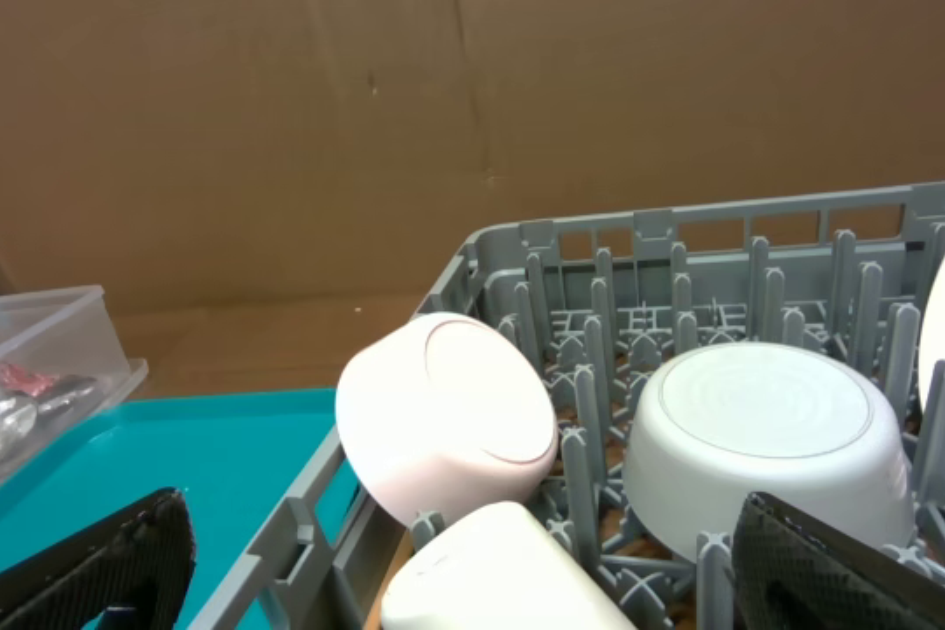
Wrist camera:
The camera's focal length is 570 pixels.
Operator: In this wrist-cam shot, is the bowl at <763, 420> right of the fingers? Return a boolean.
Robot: True
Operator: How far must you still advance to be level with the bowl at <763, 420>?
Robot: Around 116 millimeters
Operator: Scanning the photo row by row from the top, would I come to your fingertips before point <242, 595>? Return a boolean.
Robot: True
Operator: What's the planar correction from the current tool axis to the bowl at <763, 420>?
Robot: 120 millimeters to the right; 61 millimeters down
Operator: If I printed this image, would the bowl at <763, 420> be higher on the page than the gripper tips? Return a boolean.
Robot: True
